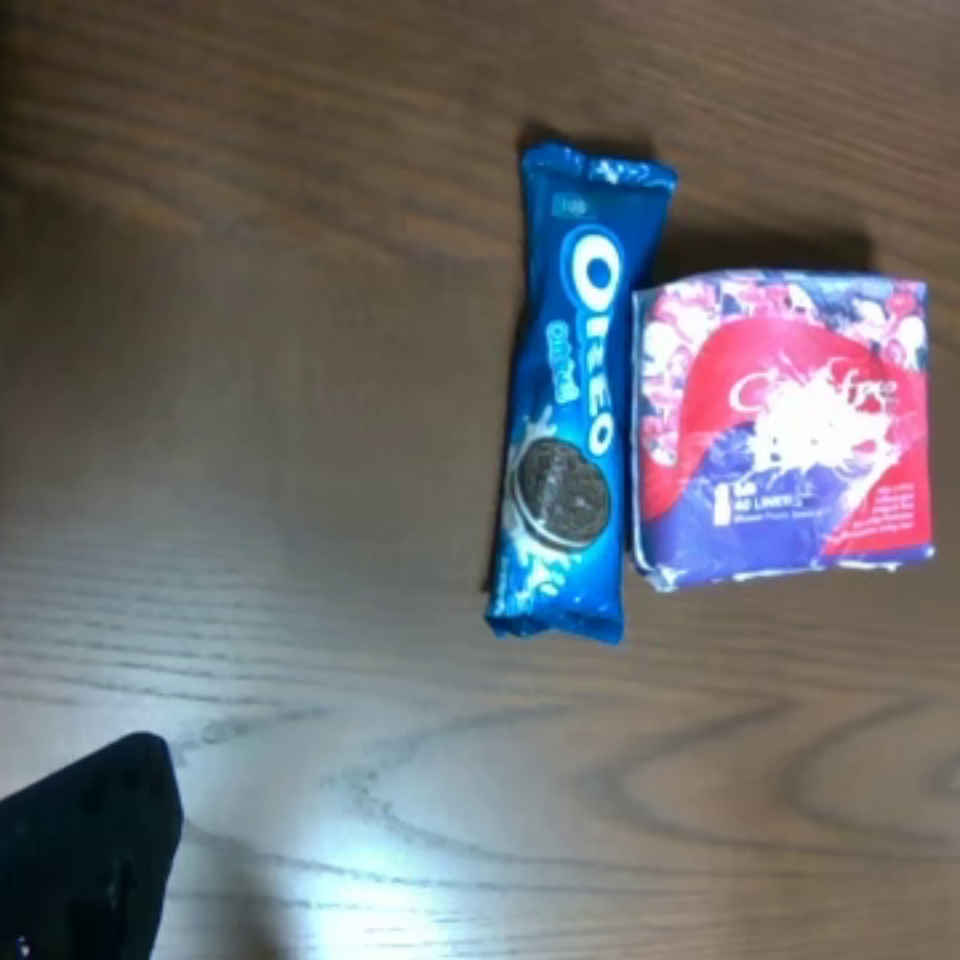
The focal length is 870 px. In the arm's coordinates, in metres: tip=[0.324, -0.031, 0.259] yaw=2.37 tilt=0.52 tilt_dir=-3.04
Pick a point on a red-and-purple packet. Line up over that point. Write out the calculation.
Red-and-purple packet: pixel (780, 356)
Going straight down, the gripper lands at: (349, 521)
Gap right in the picture ≈ 0.157 m
Gap up in the picture ≈ 0.068 m
Picture right, in the arm's axes = (cos(yaw), sin(yaw)) = (cos(2.37), sin(2.37)) = (-0.717, 0.697)
Picture up, in the arm's axes = (-sin(yaw), cos(yaw)) = (-0.697, -0.717)
Move = gap right · picture right + gap up · picture up = 0.157 · (-0.717, 0.697) + 0.068 · (-0.697, -0.717) = (-0.160, 0.061) m
New position = tip + move = (0.324, -0.031) + (-0.160, 0.061) = (0.164, 0.030) m
Distance to move = √((-0.160)² + 0.061²) = 0.171 m
Already lined up (within 0.02 m)? 0.171 ≥ 0.02, so no
